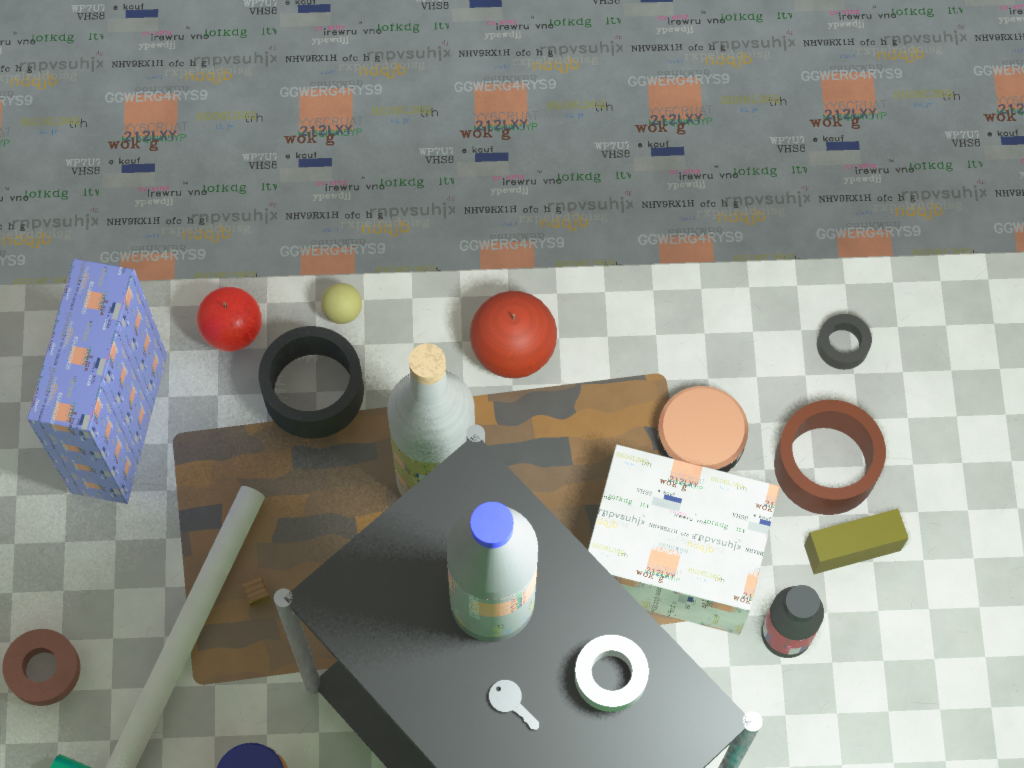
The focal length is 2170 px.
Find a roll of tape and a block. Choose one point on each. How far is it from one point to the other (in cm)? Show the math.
Roll of tape: at (29, 650), depth: about 198.3 cm
Block: at (256, 592), depth: about 200.3 cm
Gap in the image plane: about 21.1 cm
Depth gap = 200.3 - 198.3 = 2.0 cm
Straight-line distance = sqrt(gap in the image plane^2 + depth gap^2) = sqrt(21.1^2 + 2.0^2) = 21.2 cm
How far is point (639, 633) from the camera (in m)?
1.697
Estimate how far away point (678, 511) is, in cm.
196.2
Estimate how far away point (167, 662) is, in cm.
197.4
